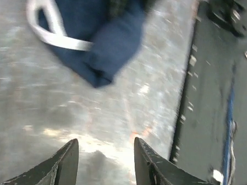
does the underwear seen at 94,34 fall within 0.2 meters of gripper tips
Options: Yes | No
Yes
